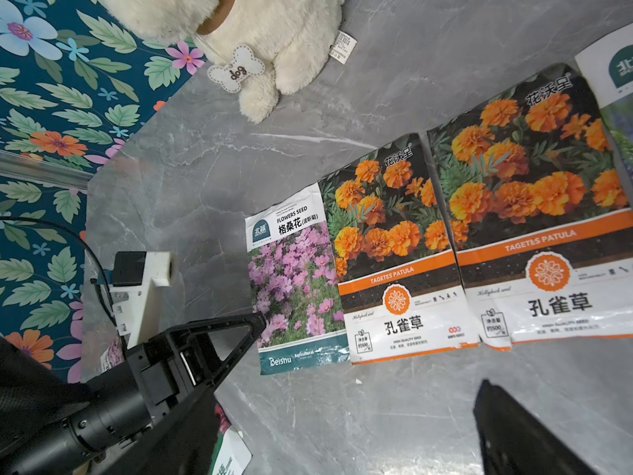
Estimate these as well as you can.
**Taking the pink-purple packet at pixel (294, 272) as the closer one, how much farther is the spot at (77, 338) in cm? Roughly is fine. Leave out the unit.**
38

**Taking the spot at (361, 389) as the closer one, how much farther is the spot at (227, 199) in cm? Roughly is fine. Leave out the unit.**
15

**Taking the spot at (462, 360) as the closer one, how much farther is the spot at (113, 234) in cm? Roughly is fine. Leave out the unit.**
43

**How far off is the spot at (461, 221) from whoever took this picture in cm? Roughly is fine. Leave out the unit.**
22

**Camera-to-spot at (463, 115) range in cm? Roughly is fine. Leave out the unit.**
23

